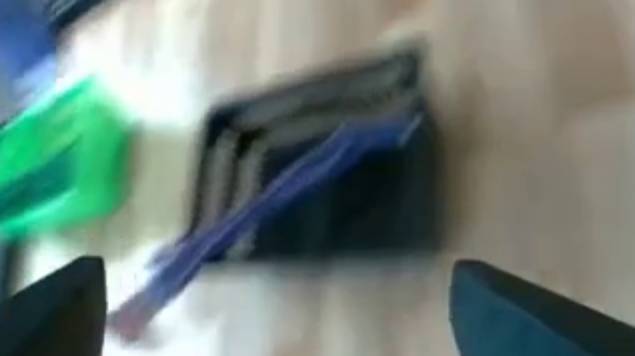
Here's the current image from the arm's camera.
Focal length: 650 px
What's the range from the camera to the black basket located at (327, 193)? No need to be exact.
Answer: Approximately 408 millimetres
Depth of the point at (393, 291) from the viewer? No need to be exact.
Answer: Approximately 358 millimetres
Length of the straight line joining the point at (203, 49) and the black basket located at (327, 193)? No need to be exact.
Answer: Approximately 214 millimetres
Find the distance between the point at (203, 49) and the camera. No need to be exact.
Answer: Approximately 550 millimetres
